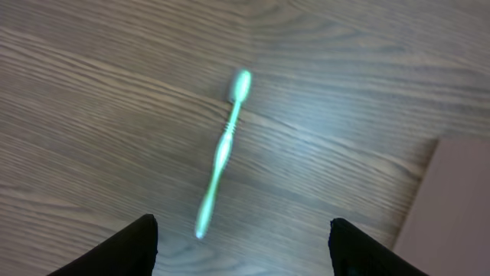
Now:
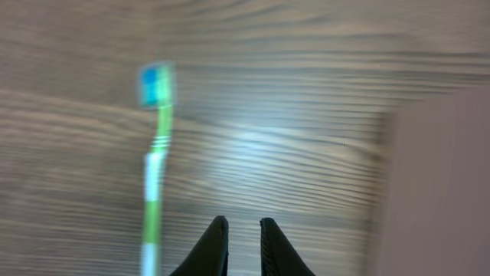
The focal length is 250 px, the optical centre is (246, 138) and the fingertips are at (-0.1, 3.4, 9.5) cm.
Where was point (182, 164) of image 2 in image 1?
[252, 149]
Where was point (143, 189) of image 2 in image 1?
[215, 159]
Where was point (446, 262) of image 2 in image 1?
out of view
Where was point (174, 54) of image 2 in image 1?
[262, 63]
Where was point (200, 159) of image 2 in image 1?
[267, 148]
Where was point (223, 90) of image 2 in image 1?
[295, 99]
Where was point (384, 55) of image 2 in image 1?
[445, 88]
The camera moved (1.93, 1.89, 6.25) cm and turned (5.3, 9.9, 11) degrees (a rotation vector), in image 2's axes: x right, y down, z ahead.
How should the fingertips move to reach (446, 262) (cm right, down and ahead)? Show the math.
Match in image 1: out of view, so can't triangulate
Depth ≈ 21.9 cm
Right of the camera ≈ 17.9 cm
Down from the camera ≈ 11.0 cm
From the fingertips = (right, down, depth) - fingertips = (17.9, 11.0, 21.9) - (-0.1, 3.4, 9.5) = (18.0, 7.6, 12.4) cm
Between the fingers? no
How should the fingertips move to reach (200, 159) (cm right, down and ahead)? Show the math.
Match in image 1: (267, 148)
Lens distortion: small
Corrected for the turn = (267, 148) rotated by (-5.3, -9.9, -11) degrees = (228, 171)
Shift in x = 228 - 200 = 28 px
Pixels from centre = 228 - 246 = -18 px
Depth = (focal length * move right - pixels from centre * move ahead) / shift = (250 * 1.93 - (-18) * 6.25) / 28 = (482.5 - (-112.5)) / 28 = 595 / 28 = 21.2 cm
Right of the camera = (x - centre x) * depth / focal length = (200 - 246) * 21.2 / 250 = -3.9 cm
Down from the camera = (y - centre y) * depth / focal length = (159 - 138) * 21.2 / 250 = 1.8 cm
From the fingertips = (right, down, depth) - fingertips = (-3.9, 1.8, 21.2) - (-0.1, 3.4, 9.5) = (-3.8, -1.6, 11.7) cm
Between the fingers? no
